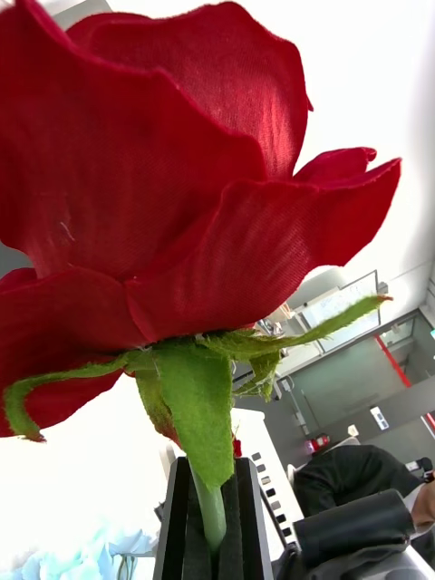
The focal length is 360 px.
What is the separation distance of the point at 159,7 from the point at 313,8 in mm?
811

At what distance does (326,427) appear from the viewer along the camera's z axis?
514.4 cm

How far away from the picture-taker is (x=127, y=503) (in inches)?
18.22

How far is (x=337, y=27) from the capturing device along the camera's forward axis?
1785 millimetres

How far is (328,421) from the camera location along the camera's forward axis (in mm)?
5155

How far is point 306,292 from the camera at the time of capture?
12.756 feet

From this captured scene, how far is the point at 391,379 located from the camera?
16.549ft

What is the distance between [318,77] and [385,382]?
14.400ft

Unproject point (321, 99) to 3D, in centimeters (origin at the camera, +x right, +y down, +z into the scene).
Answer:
(62.4, -113.1, 208.2)

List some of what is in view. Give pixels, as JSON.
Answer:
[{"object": "rose", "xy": [172, 190]}]

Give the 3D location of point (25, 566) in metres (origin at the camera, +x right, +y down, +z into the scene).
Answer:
(-0.167, 0.244, 0.310)

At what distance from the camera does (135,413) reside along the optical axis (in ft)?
1.916

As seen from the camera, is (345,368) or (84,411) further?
(345,368)

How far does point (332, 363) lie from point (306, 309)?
1.918 meters

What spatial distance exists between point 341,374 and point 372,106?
398.3 cm

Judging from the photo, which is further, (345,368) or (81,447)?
(345,368)

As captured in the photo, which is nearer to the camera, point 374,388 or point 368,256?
point 368,256

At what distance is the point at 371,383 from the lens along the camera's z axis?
5109 millimetres
